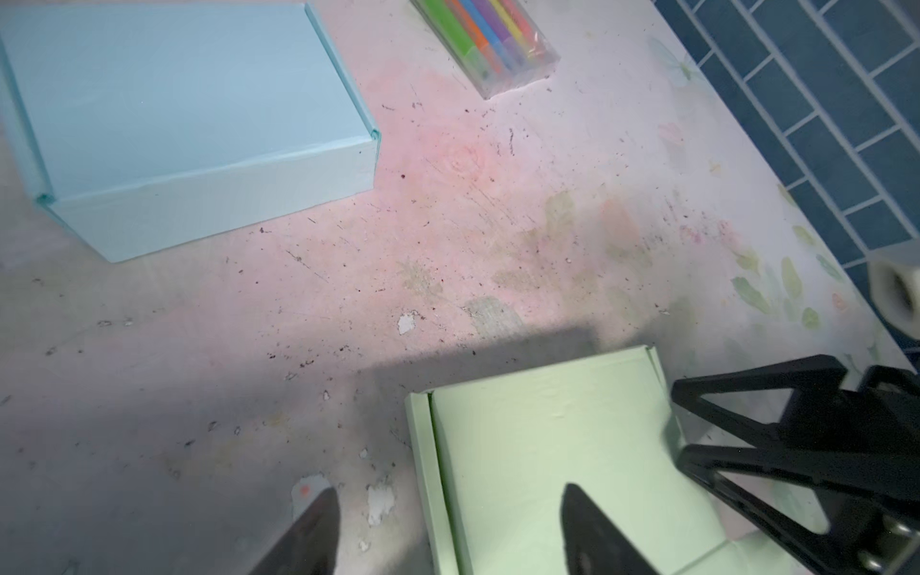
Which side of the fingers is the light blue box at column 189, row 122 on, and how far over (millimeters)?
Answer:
125 left
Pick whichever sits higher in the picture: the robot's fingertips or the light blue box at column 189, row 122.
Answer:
the light blue box at column 189, row 122
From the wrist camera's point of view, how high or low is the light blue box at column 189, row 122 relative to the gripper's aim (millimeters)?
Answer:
95 up
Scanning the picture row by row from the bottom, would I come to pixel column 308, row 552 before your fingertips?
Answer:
yes
